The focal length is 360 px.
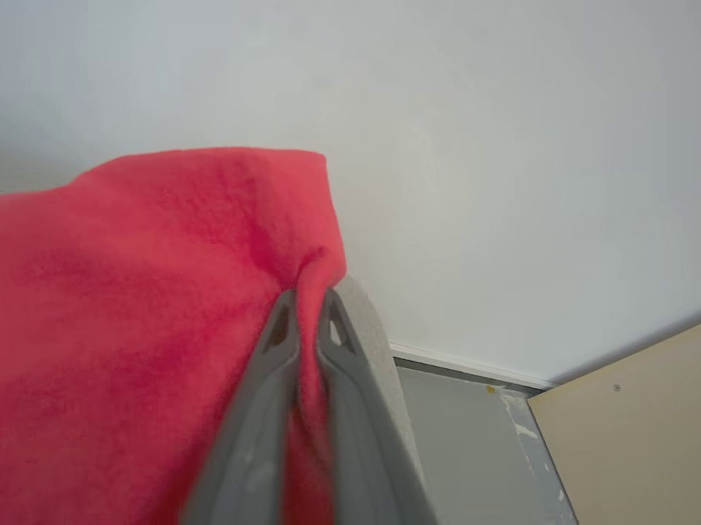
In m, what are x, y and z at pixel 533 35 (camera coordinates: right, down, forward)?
(0.152, -0.189, 0.319)

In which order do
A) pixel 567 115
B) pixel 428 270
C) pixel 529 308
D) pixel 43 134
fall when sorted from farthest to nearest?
pixel 529 308, pixel 428 270, pixel 567 115, pixel 43 134

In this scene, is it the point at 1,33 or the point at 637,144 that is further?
the point at 637,144

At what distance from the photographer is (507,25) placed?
311 mm

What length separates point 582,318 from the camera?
2.071 feet

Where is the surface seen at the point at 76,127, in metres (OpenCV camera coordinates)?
(-0.248, -0.124, 0.311)

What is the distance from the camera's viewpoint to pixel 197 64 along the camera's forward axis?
0.295 metres

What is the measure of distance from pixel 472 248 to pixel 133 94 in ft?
1.334

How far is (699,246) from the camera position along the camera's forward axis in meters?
0.547

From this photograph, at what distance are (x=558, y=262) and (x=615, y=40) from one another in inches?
11.02

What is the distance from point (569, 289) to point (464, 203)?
0.270 metres

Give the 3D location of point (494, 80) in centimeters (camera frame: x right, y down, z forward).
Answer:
(12.8, -16.2, 34.0)

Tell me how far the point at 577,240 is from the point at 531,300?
120 millimetres

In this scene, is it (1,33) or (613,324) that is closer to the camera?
(1,33)

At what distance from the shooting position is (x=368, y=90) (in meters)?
0.330

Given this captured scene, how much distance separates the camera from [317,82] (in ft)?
1.047

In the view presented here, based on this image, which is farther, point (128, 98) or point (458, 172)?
point (458, 172)

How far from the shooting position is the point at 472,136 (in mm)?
375

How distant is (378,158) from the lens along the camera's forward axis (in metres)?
0.377

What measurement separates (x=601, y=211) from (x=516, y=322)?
0.220 metres

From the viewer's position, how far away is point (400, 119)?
35.2 cm

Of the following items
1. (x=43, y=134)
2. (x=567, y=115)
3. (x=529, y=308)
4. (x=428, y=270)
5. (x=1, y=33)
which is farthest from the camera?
(x=529, y=308)

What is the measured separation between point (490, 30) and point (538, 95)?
8.1cm
